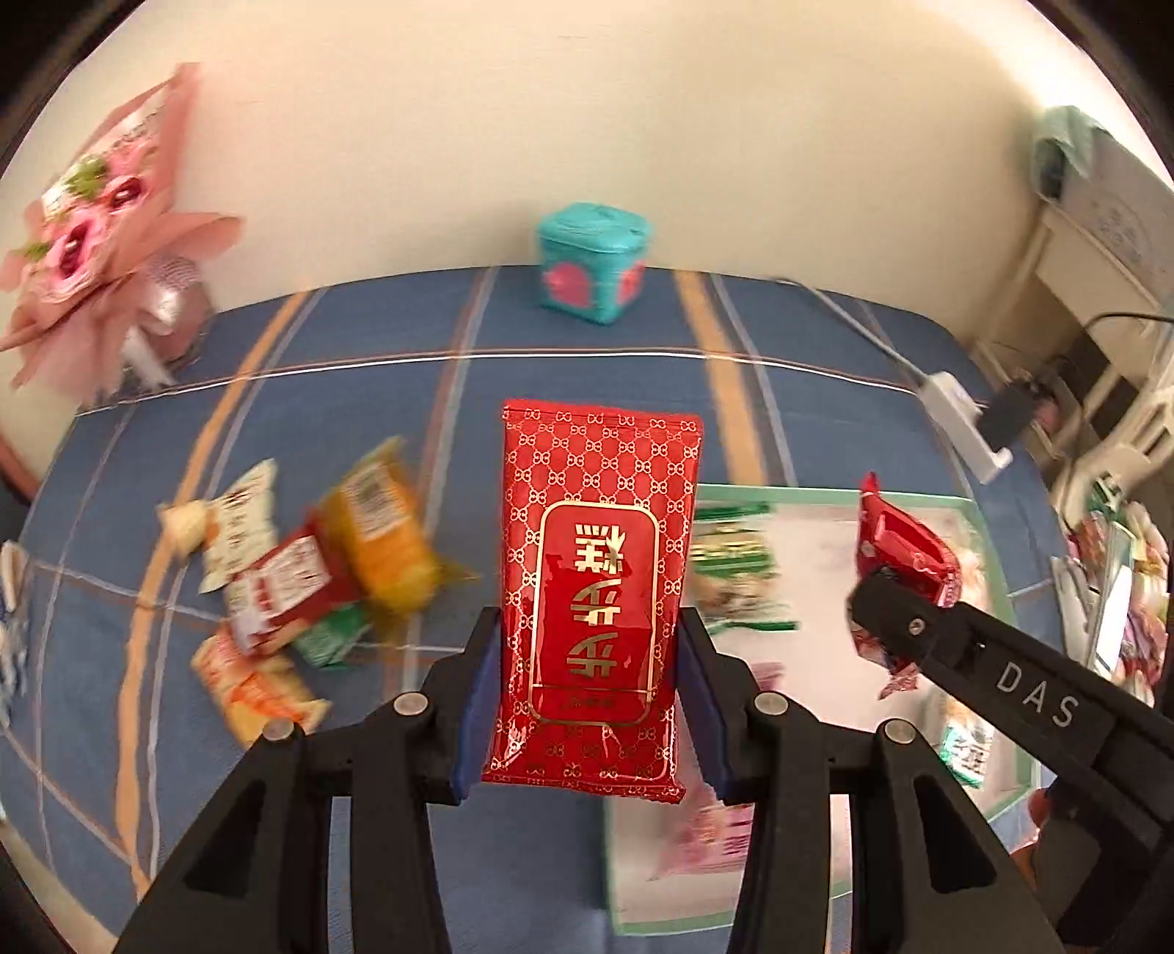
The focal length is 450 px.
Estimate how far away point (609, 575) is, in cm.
11.7
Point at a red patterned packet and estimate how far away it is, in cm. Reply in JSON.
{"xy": [596, 508], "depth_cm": 12.1}
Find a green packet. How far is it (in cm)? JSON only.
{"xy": [332, 637], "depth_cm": 19.5}
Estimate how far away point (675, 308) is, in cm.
38.5
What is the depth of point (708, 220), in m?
0.39
